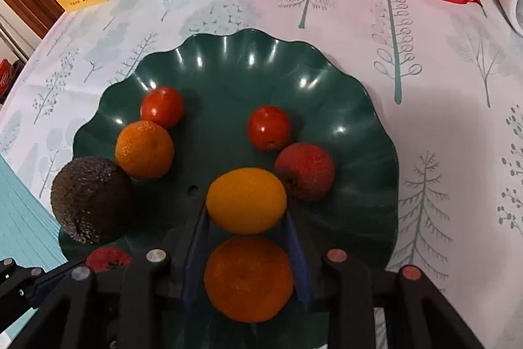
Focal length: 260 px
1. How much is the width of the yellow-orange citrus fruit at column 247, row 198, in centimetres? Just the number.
4
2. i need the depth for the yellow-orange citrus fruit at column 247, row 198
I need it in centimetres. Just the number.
10
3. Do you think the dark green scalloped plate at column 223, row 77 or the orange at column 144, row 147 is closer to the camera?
orange
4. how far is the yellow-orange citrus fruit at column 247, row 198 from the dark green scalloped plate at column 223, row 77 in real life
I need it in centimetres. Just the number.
11
